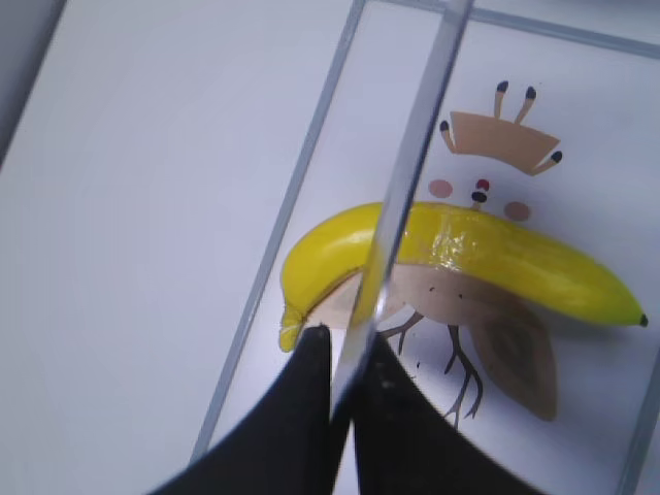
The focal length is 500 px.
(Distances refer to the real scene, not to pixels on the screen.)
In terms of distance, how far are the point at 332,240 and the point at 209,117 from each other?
0.128 meters

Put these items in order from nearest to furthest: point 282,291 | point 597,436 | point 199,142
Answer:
point 597,436 → point 282,291 → point 199,142

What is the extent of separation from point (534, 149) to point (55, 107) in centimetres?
31.7

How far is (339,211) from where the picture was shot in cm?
29.8

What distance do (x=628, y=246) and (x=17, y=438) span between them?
15.33 inches

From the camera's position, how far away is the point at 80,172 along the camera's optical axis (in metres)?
0.346

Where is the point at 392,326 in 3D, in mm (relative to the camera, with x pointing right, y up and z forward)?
(33, -52, 281)

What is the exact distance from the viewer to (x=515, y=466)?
0.259m

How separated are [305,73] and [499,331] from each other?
0.188 m

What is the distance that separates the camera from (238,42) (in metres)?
0.326

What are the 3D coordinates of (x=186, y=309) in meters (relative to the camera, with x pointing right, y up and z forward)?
(-0.092, -0.048, 0.317)

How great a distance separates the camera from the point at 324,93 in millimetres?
307

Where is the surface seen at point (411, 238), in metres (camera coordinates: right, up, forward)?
(0.040, -0.003, 0.253)

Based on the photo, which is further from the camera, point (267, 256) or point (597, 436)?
point (267, 256)

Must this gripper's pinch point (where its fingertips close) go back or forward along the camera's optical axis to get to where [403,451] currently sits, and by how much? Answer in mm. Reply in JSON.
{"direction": "back", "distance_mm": 49}

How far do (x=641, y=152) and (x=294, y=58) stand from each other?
7.94 inches

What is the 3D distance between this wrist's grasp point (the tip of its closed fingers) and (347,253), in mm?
141

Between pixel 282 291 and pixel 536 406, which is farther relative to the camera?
pixel 282 291

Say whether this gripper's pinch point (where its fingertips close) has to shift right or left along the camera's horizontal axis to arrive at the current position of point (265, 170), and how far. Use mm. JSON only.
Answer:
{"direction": "left", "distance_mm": 44}

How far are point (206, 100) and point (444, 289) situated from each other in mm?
191

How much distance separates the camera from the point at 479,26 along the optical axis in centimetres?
28.9

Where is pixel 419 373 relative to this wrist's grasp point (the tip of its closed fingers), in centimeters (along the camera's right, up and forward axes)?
(4.5, -4.4, 15.5)

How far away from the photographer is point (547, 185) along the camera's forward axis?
272mm

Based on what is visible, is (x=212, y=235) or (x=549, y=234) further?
(x=212, y=235)

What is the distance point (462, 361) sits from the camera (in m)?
0.271

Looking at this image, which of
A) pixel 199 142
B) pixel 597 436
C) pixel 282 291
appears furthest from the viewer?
pixel 199 142

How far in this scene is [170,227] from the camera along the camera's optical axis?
325mm
